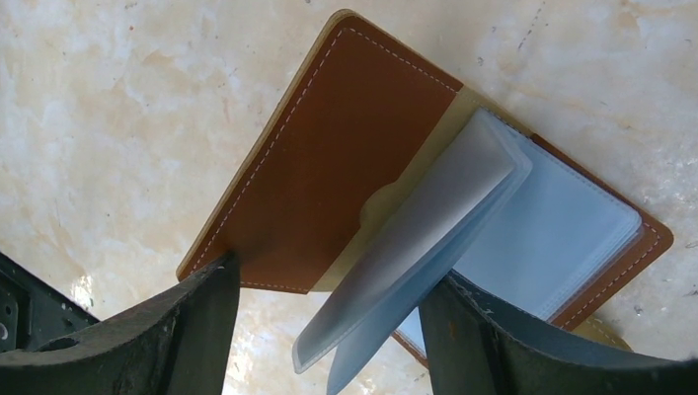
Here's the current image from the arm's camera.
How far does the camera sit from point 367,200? about 14.6 centimeters
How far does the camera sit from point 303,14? about 18.7 centimeters
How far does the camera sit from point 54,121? about 26.4 centimeters
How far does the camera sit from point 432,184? about 13.8 centimeters
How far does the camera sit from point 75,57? about 24.7 centimeters
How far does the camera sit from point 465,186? about 12.0 centimeters
